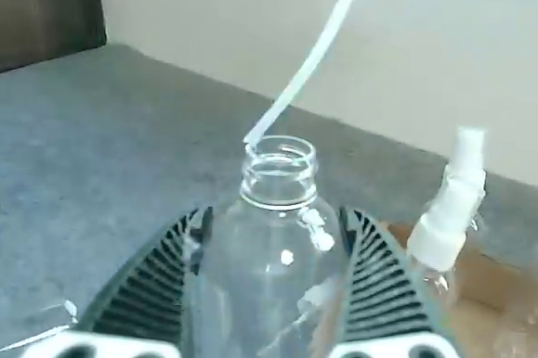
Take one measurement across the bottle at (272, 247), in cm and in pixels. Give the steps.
Actual size ~ 3.7 cm
Endpoints: (201, 246), (344, 249)
Size in the image = sqrt((344 - 201)**2 + (249 - 246)**2) = 143 px
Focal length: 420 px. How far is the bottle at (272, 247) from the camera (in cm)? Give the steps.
Distance = focal length * actual size / size in the image = 420 * 3.7 / 143 = 10.9 cm
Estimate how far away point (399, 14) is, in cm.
45.9
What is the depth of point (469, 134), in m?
0.232
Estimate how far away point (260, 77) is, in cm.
59.4
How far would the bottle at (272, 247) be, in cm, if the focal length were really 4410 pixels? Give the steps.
Distance = focal length * actual size / size in the image = 4410 * 3.7 / 143 = 114.1 cm
